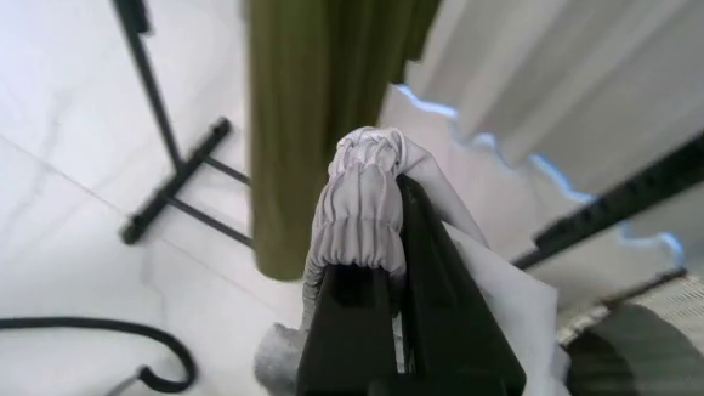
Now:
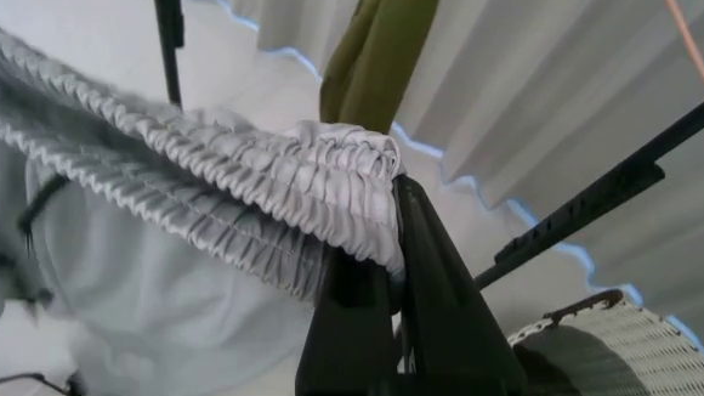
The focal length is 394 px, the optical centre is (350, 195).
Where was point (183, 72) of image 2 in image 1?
[162, 54]
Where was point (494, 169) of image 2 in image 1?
[514, 124]
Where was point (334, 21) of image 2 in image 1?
out of view
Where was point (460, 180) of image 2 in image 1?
[477, 139]
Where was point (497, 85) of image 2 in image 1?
[513, 31]
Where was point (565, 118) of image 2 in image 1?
[594, 61]
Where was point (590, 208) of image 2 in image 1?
[661, 186]
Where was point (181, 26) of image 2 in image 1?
[142, 7]
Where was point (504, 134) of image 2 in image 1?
[523, 85]
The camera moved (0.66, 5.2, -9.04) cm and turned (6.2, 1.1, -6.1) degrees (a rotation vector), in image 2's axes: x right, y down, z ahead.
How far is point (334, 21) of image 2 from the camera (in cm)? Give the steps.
Same point in image 1: out of view, so can't triangulate
Depth by eye ~ 126.8 cm
